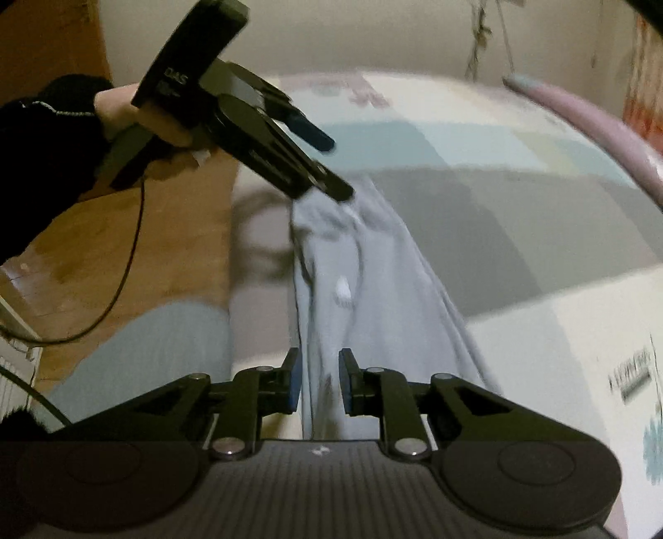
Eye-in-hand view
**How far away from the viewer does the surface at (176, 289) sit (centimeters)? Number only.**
101.9

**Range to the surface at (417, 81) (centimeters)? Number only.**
73.2

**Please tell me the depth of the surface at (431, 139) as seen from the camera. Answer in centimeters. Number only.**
45.0

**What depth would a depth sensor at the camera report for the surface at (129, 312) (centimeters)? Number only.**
96.3

